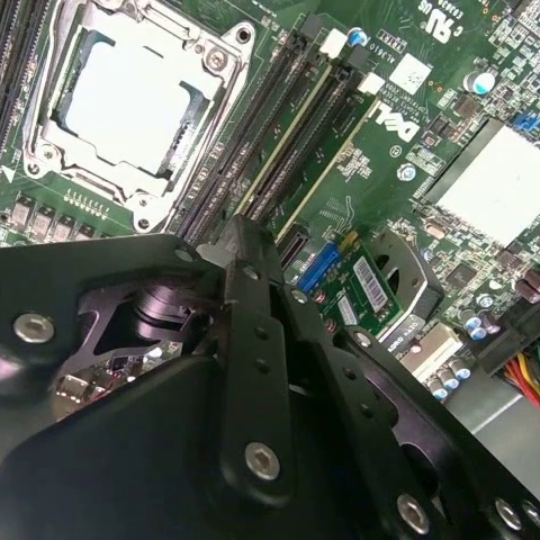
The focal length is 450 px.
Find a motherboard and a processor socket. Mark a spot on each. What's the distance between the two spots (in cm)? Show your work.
Motherboard: pixel (396, 135), depth ≈ 19.3 cm
Processor socket: pixel (142, 84), depth ≈ 17.9 cm
Gap in the image plane ≈ 11.0 cm
Depth gap = 19.3 − 17.9 = 1.4 cm
Straight-line distance = √(gap in the image plane² + depth gap²) = √(11.0² + 1.4²) = 11.1 cm
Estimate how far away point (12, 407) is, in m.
0.07
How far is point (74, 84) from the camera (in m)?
0.18
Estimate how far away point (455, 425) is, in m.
0.10
